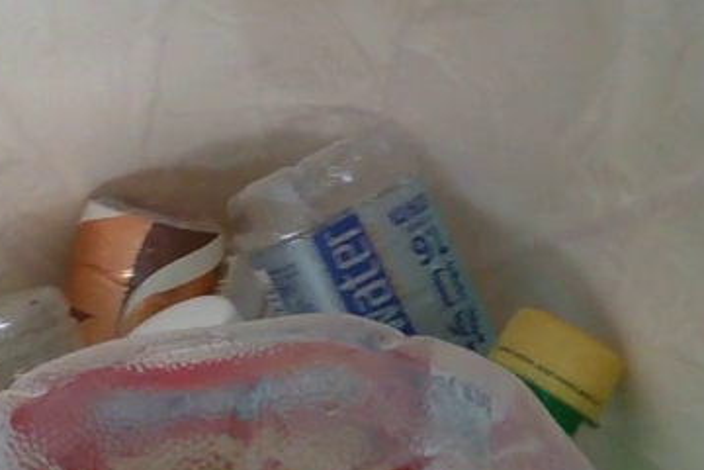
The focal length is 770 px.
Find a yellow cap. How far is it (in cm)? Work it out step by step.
Position in the image: (558, 357)
Edges: (507, 325), (612, 393)
Size in pixels = √((612 − 507)² + (393 − 325)²) = 125 px
Actual size ≈ 2.9 cm
Depth = focal length × actual size / size in pixels = 770 × 2.9 / 125 = 17.9 cm
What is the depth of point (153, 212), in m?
0.292
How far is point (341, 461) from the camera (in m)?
0.068
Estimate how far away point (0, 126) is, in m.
0.248
